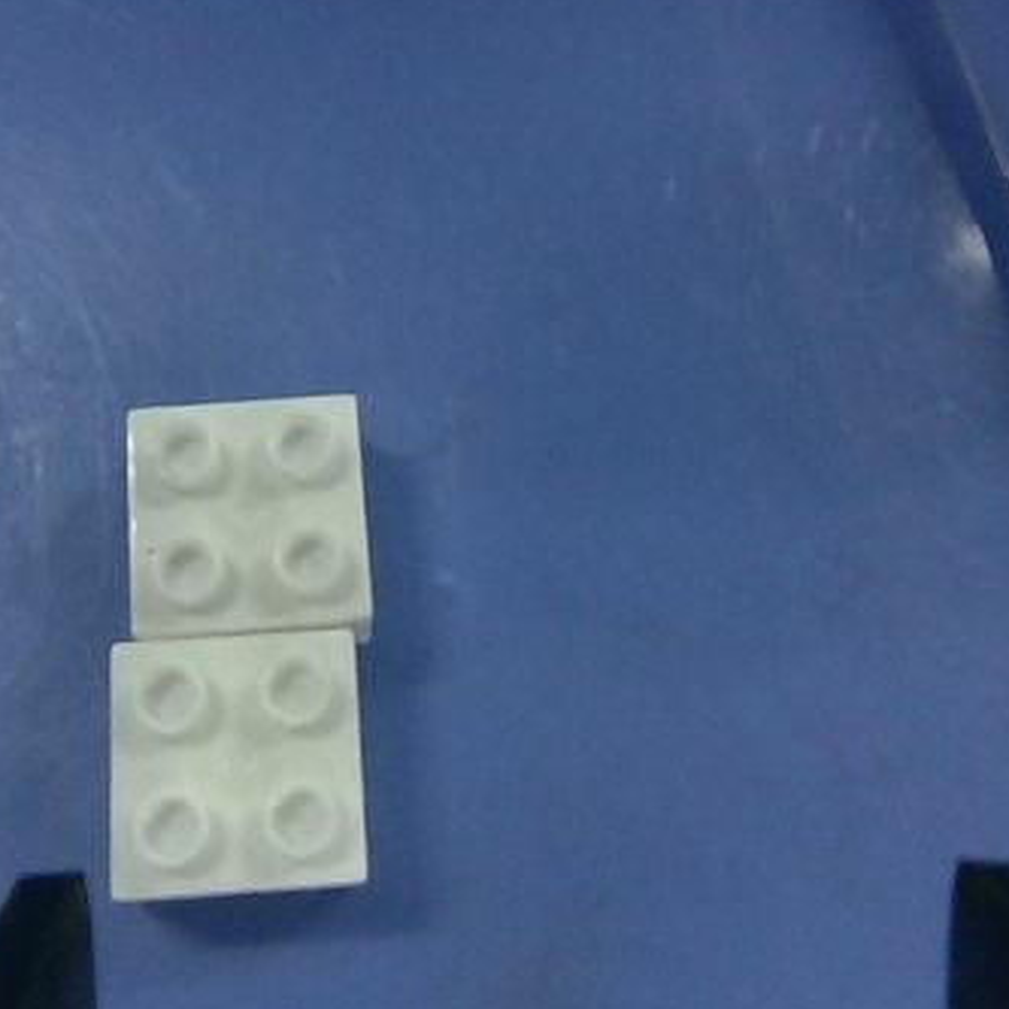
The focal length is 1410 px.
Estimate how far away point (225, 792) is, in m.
0.179
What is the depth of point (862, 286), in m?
0.227
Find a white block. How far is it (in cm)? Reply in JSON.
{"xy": [237, 728], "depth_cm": 18.1}
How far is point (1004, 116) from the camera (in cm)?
23.6
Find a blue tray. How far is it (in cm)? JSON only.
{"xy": [695, 83], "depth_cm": 23.9}
